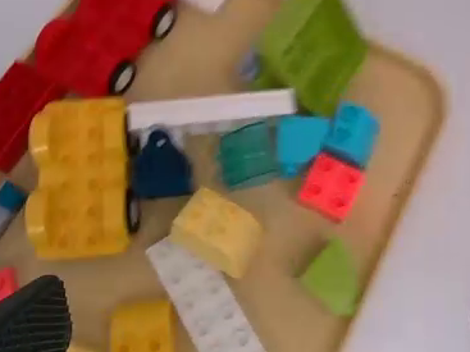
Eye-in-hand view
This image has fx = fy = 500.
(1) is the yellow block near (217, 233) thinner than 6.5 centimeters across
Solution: Yes
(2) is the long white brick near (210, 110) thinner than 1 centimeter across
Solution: No
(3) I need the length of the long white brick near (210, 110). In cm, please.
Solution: Approximately 10.0 centimeters.
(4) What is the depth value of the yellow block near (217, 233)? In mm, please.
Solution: Approximately 285 millimeters.
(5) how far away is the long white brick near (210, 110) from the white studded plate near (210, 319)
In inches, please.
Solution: Just about 4.8 inches.
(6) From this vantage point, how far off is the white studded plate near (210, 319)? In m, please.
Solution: Depth: 0.291 meters.
